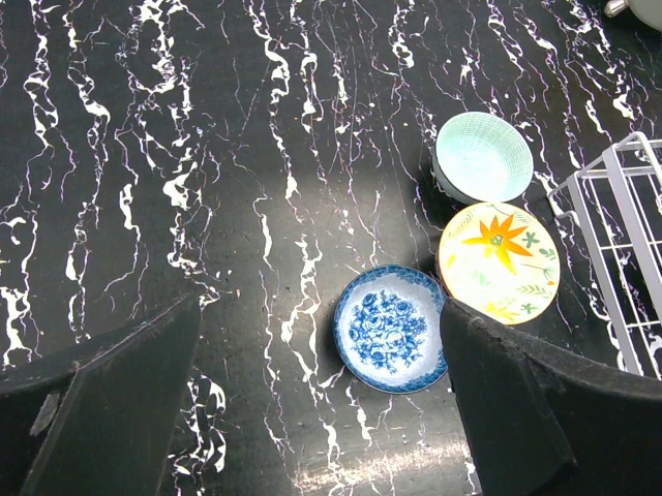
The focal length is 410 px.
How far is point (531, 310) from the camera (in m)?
0.381
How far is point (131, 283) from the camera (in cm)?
40.5
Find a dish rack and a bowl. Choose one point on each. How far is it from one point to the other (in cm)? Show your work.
Dish rack: at (624, 202), depth ≈ 38.3 cm
Bowl: at (387, 336), depth ≈ 41.2 cm
Offset across the image ≈ 26.0 cm
Depth offset = 41.2 − 38.3 = 2.9 cm
Straight-line distance = √(offset across the image² + depth offset²) = √(26.0² + 2.9²) = 26.2 cm
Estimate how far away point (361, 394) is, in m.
0.400
